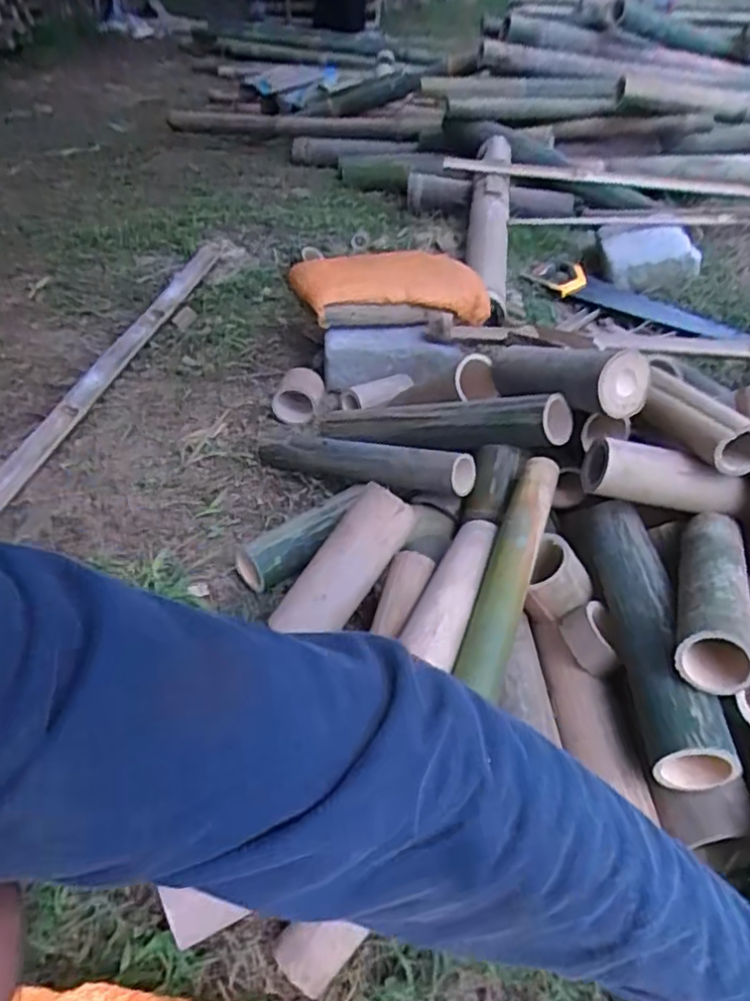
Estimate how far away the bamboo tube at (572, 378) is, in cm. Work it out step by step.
Edge pixels: (492, 377), (649, 385)
True size: about 17.4 cm
Size in pixels = sqrt((649 - 492)^2 + (385 - 377)^2) = 157 px
Focal length: about 660 px
Distance from the camera = focal length * true size / size in pixels = 660 * 17.4 / 157 = 73.1 cm
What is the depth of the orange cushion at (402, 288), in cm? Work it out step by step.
Edge pixels: (290, 287), (486, 287)
True size: about 32.0 cm
Size in pixels = 486 - 290 = 196 px
Distance from the camera = focal length * true size / size in pixels = 660 * 32.0 / 196 = 107.8 cm
